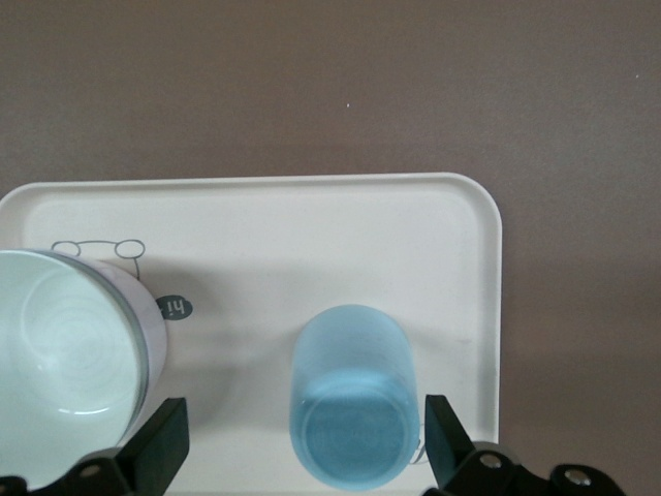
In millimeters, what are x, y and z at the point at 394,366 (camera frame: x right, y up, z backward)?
(27, -50, -176)

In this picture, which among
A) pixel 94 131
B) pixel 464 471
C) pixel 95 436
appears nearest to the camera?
pixel 464 471

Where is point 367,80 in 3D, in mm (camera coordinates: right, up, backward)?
(20, 103, -239)

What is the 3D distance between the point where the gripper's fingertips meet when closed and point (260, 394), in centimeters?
10.1

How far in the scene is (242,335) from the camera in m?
0.252

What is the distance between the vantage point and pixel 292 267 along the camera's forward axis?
248mm

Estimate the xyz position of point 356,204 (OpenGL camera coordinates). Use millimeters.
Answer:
(14, 29, -243)

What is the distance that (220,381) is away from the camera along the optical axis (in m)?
0.254

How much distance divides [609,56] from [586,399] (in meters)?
0.210

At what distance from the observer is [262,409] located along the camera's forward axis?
0.255 m

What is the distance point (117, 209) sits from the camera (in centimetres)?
24.7

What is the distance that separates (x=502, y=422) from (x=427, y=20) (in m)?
0.253

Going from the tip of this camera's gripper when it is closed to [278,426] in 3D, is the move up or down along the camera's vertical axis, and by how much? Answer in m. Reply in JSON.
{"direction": "down", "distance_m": 0.049}

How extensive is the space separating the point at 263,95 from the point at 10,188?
0.170 metres

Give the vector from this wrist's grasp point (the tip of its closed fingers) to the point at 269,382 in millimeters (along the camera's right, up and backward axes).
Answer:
(-31, -20, -89)

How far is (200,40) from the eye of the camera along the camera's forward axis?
0.239 meters

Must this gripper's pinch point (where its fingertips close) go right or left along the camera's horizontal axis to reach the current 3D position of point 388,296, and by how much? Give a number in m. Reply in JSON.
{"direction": "right", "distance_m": 0.044}

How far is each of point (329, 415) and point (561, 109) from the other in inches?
8.65

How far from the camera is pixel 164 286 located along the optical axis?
25.0 cm

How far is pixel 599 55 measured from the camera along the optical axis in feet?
0.770

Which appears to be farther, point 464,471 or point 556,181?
point 556,181

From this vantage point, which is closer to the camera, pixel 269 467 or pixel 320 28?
pixel 320 28

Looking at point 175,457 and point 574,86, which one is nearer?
point 175,457

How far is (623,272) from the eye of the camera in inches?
9.66

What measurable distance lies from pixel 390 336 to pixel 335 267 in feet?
0.176

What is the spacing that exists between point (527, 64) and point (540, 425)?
22.4cm

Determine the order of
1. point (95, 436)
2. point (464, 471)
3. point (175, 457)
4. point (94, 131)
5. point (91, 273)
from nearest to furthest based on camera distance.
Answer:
point (464, 471) < point (175, 457) < point (91, 273) < point (95, 436) < point (94, 131)
